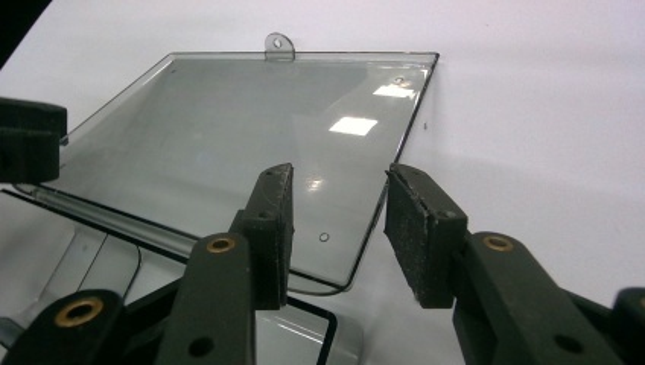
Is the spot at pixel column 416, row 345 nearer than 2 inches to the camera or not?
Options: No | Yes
No
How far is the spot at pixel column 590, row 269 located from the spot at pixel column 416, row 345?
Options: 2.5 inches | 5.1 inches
2.5 inches
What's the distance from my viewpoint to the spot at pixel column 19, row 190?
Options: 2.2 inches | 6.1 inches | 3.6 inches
6.1 inches
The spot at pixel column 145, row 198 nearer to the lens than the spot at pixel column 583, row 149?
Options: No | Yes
No
